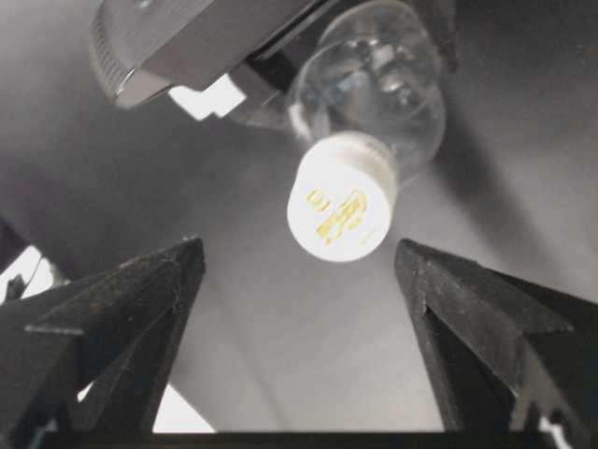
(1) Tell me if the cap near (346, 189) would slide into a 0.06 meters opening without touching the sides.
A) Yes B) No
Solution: A)
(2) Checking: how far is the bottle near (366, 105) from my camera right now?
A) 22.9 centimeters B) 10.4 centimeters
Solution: A)
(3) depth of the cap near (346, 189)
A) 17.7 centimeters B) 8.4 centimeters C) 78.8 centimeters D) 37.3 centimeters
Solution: A)
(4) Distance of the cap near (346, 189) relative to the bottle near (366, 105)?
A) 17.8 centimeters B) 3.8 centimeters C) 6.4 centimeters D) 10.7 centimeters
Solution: C)
